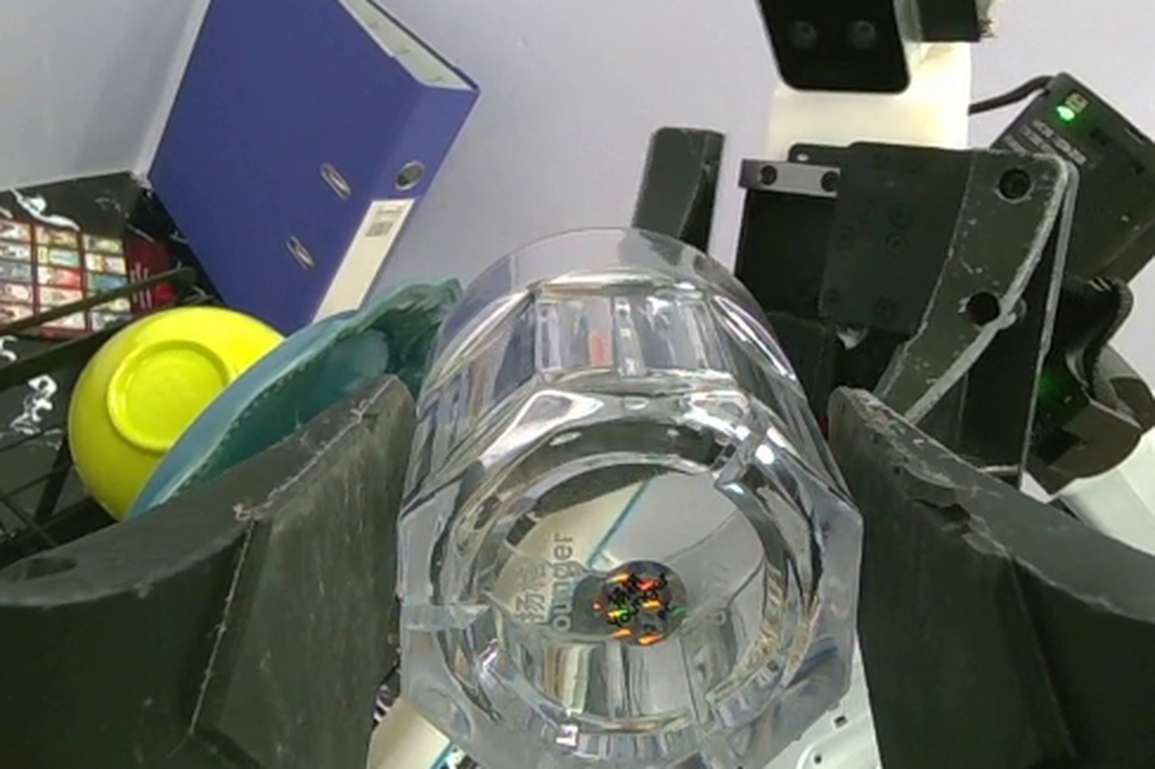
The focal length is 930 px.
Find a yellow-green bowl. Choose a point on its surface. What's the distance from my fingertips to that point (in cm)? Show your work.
Where the fingertips would meet: at (630, 403), depth ≈ 14.9 cm
Yellow-green bowl: at (173, 358), depth ≈ 40.3 cm
Forward = object depth − fingertip depth = 40.3 − 14.9 = 25.4 cm
Right of the fingertips ≈ -20.4 cm
Down from the fingertips ≈ 1.4 cm
Total distance = √(forward² + right² + down²) = √(25.4² + (-20.4)² + 1.4²) = 32.6 cm
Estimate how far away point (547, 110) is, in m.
0.865
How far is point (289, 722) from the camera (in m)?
0.034
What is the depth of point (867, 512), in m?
0.124
